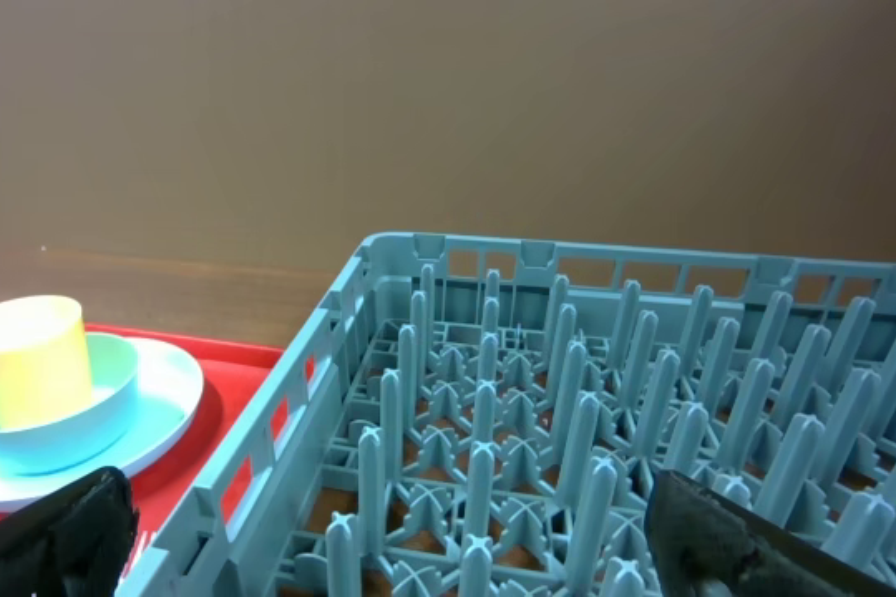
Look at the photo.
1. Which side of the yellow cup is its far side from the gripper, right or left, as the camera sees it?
Left.
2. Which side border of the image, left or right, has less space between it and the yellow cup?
Left.
